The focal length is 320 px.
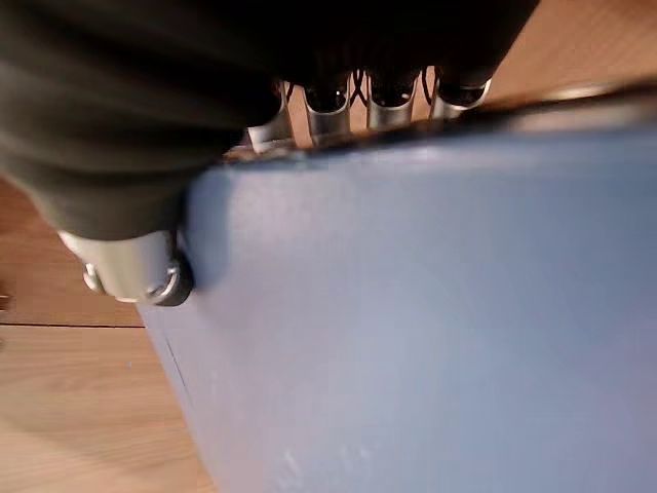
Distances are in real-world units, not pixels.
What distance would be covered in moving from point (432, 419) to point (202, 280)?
0.236 feet

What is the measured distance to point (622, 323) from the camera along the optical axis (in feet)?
0.139

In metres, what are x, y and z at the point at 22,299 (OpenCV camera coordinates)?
(-0.407, 0.050, 0.454)

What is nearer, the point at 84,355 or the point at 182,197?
the point at 182,197

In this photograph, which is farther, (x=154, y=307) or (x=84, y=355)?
(x=84, y=355)

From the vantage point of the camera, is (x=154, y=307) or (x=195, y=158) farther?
(x=154, y=307)

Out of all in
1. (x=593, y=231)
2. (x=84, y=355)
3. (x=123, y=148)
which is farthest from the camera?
(x=84, y=355)

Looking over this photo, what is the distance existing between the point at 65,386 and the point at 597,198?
578 mm

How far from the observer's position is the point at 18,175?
0.066 metres

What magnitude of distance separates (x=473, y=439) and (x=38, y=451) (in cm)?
54.3

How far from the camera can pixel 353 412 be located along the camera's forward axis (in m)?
0.080

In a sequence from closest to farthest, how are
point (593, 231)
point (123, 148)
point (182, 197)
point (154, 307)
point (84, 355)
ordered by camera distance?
point (593, 231) → point (123, 148) → point (182, 197) → point (154, 307) → point (84, 355)

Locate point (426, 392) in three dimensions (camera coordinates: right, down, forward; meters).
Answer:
(0.022, 0.025, 0.063)

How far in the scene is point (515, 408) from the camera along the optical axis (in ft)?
0.178

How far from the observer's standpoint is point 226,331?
10.5 centimetres

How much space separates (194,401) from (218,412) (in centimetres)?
1.9

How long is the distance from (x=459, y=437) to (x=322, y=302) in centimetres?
3.7

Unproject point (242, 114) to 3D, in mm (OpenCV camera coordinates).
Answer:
(-14, -30, 65)

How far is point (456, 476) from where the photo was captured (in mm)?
67

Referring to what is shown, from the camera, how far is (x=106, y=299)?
0.529 meters

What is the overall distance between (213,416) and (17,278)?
49.2cm

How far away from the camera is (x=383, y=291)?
6.0cm

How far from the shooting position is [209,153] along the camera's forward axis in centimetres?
7.1
